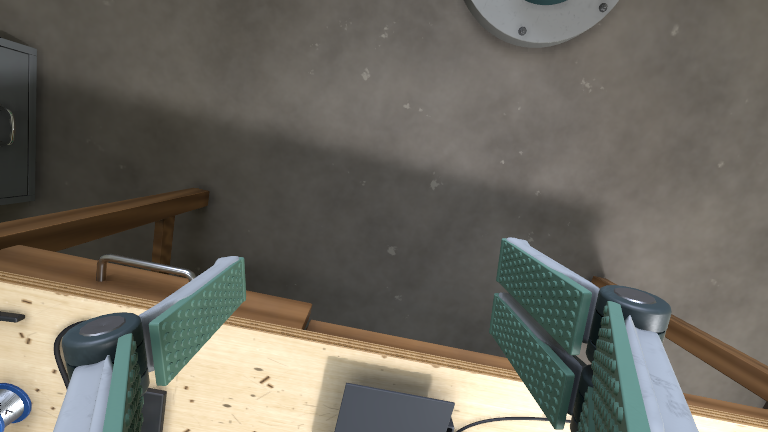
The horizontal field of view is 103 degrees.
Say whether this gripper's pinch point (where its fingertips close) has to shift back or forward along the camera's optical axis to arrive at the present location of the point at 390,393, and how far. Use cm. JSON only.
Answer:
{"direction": "forward", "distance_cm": 16.6}

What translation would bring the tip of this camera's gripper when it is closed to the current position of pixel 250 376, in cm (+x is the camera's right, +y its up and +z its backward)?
(-15.2, -15.0, -19.1)

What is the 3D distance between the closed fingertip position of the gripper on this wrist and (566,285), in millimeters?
95

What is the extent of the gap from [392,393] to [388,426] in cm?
4.3

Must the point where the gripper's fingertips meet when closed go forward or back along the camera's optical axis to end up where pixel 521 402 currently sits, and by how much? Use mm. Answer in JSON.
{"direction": "forward", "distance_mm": 208}

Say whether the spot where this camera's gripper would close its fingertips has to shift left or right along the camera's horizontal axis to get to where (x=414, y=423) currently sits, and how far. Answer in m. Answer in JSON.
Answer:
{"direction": "right", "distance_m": 0.041}

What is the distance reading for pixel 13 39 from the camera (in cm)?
96.2

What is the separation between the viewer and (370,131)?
3.424ft

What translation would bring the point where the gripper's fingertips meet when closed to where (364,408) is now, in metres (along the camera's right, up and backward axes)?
(-0.015, -0.174, -0.169)

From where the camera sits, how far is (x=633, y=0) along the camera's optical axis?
0.98 m

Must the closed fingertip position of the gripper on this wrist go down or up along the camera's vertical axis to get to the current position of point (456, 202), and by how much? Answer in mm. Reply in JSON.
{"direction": "up", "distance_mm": 89}

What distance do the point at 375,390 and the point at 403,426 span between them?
0.188 feet

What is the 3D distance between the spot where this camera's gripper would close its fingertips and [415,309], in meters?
1.07

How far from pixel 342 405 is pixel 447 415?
0.390ft

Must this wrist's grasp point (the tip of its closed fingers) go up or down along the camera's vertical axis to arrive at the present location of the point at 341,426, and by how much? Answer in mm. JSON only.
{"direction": "down", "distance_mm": 197}

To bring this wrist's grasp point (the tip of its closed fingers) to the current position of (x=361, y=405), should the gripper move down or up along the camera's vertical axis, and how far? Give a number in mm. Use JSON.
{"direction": "down", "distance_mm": 170}

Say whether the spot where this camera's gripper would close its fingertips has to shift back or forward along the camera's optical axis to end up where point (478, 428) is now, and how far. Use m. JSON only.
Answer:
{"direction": "forward", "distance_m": 0.214}

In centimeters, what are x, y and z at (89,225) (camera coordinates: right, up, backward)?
(-60.3, -1.9, -62.5)

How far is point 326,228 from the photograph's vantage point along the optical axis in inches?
43.59

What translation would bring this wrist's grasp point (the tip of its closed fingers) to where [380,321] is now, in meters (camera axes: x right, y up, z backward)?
(-0.007, -0.370, -1.015)
